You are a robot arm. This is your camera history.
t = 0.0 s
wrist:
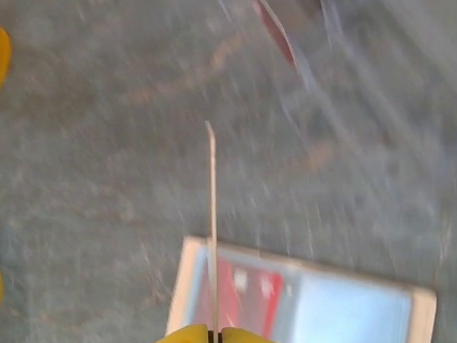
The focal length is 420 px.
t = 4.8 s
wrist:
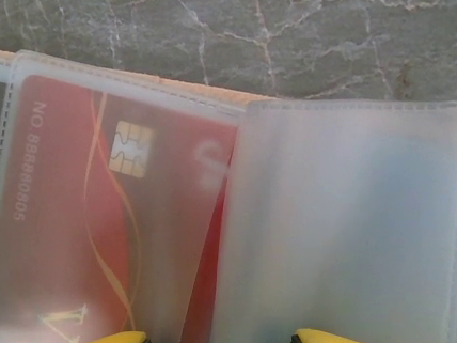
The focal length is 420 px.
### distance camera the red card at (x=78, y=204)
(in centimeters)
Around 9.1 cm.

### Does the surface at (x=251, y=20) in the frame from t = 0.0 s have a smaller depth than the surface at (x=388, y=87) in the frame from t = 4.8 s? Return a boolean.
False

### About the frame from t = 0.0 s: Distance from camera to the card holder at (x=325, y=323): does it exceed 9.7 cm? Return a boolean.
True

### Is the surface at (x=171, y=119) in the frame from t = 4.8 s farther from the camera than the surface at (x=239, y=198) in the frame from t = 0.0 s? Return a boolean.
False

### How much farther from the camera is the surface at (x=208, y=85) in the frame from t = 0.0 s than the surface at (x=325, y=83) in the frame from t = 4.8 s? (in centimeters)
22.4 cm.

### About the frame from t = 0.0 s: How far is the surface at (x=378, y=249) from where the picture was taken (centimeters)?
Around 23.3 cm.

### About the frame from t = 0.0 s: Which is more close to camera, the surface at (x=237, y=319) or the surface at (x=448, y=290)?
The surface at (x=448, y=290).

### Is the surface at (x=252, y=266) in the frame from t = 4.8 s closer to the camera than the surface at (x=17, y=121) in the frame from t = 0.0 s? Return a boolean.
True

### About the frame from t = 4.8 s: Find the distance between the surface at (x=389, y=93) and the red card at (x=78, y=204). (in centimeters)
Around 7.1 cm.

